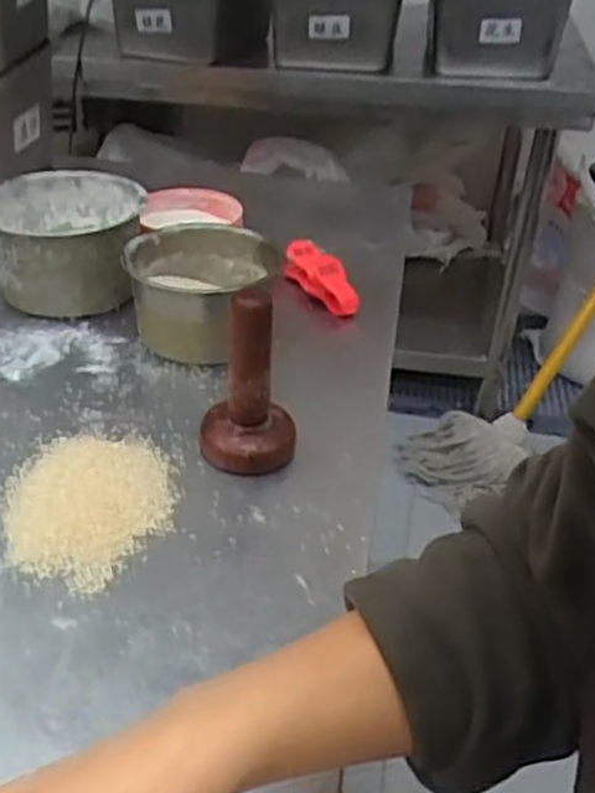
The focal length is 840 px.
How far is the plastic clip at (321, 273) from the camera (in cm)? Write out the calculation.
Opposite edges: (286, 247), (359, 307)
Real span ≈ 9.0 cm
Apparent span = sqrt((359 - 286)^2 + (307 - 247)^2) = 94 px
Depth = focal length * real span / apparent span = 840 * 9.0 / 94 = 80.4 cm
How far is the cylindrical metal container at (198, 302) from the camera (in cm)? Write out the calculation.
Opposite edges: (124, 268), (281, 268)
Real span ≈ 13.6 cm
Apparent span = 281 - 124 = 157 px
Depth = focal length * real span / apparent span = 840 * 13.6 / 157 = 72.8 cm
